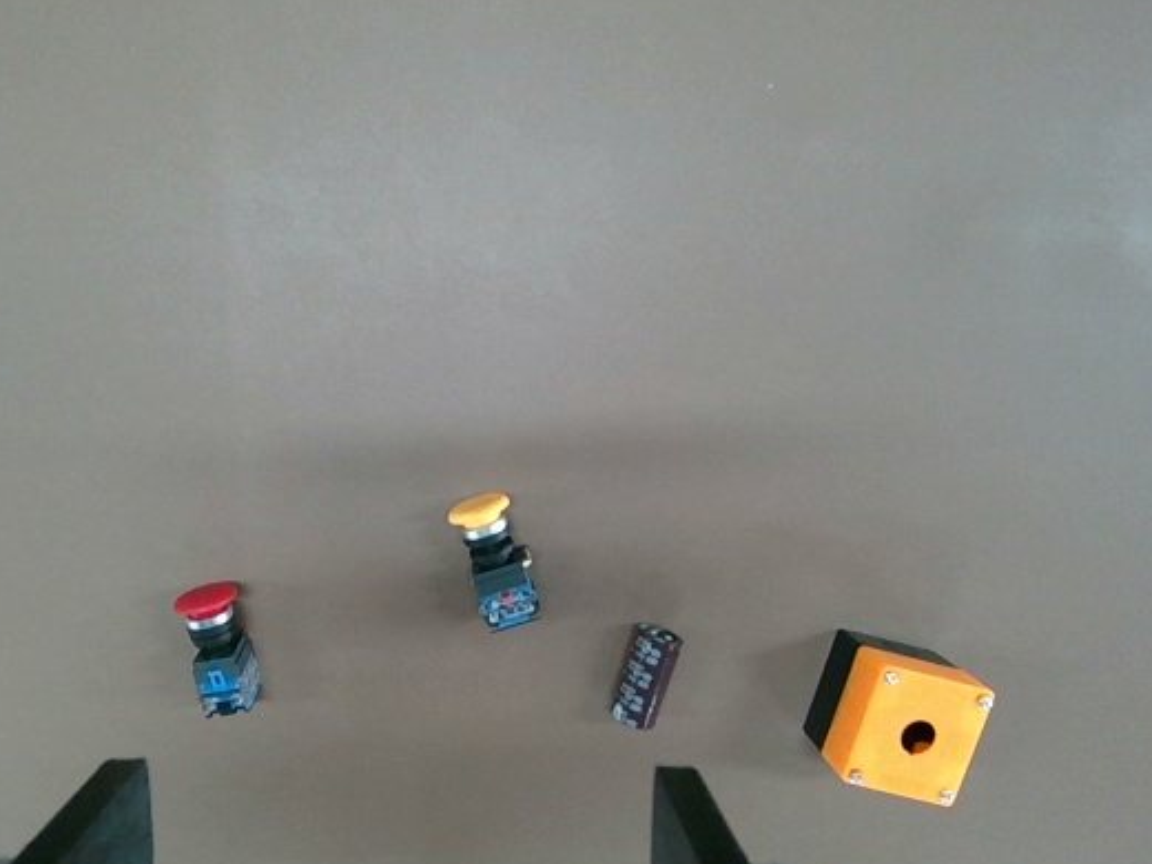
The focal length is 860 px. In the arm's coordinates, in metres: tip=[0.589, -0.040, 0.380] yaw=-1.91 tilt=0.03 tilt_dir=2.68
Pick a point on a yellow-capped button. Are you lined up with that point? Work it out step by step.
Yellow-capped button: at (484, 510)
Where the gripper would land: (445, 480)
Error right in the picture: about 0.023 m
Error up in the picture: about -0.014 m
Picture right, in the arm's axes = (cos(yaw), sin(yaw)) = (cos(-1.91), sin(-1.91)) = (-0.333, -0.943)
Picture up, in the arm's axes = (-sin(yaw), cos(yaw)) = (0.943, -0.333)
Move = error right * picture right + error up * picture up = 0.023 * (-0.333, -0.943) + (-0.014) * (0.943, -0.333) = (-0.021, -0.017) m
Goal = tip + move = (0.589, -0.040) + (-0.021, -0.017) = (0.568, -0.057) m
Length of the move = sqrt((-0.021)^2 + (-0.017)^2) = 0.027 m
Lined up (within 0.02 m)? 0.027 >= 0.02, so no
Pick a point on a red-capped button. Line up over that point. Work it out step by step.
Red-capped button: at (202, 603)
Where the gripper would land: (445, 480)
Error right in the picture: about -0.151 m
Error up in the picture: about -0.070 m
Picture right, in the arm's axes = (cos(yaw), sin(yaw)) = (cos(-1.91), sin(-1.91)) = (-0.333, -0.943)
Picture up, in the arm's axes = (-sin(yaw), cos(yaw)) = (0.943, -0.333)
Move = error right * picture right + error up * picture up = -0.151 * (-0.333, -0.943) + (-0.070) * (0.943, -0.333) = (-0.016, 0.166) m
Goal = tip + move = (0.589, -0.040) + (-0.016, 0.166) = (0.573, 0.126) m
Length of the move = sqrt((-0.016)^2 + 0.166^2) = 0.167 m
Lined up to begin with (within 0.02 m)? 0.167 >= 0.02, so no
